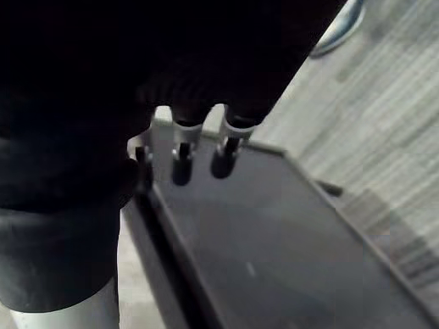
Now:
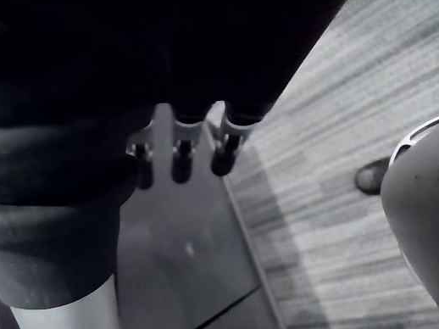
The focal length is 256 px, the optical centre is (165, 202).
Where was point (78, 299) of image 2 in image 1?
on the gripper
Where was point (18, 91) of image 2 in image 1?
on the gripper
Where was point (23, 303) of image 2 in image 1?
on the gripper
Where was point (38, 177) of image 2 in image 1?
on the gripper
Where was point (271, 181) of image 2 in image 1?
[399, 214]
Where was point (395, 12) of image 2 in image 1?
out of view
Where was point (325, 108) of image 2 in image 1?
[438, 119]
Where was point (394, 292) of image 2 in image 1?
out of view
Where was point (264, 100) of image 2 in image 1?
on the gripper
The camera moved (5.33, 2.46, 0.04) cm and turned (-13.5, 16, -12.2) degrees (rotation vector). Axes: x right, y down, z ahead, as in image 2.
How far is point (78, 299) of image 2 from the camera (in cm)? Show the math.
Match in image 1: it moves with the camera, so can't triangulate
Depth ≈ 7.2 cm
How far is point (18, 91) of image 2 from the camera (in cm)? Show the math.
Match in image 1: it moves with the camera, so can't triangulate
Depth ≈ 4.4 cm
